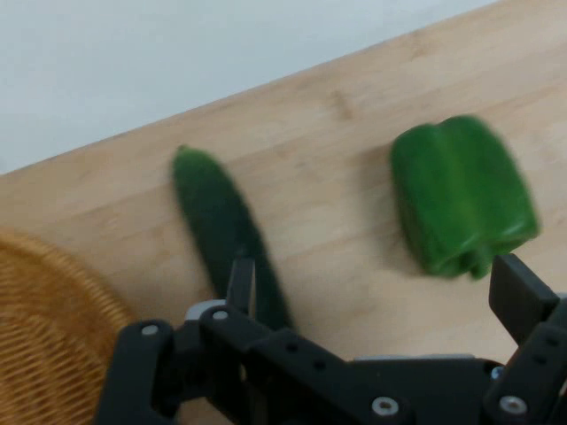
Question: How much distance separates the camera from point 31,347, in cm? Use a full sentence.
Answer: The distance between the lens and point 31,347 is 31.5 centimeters.

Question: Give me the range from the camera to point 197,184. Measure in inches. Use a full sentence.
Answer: Along the camera's viewing axis, point 197,184 is 11.9 inches out.

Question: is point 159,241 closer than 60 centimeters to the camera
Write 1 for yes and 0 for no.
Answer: 1

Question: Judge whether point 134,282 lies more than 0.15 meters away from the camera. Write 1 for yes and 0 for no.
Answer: 1

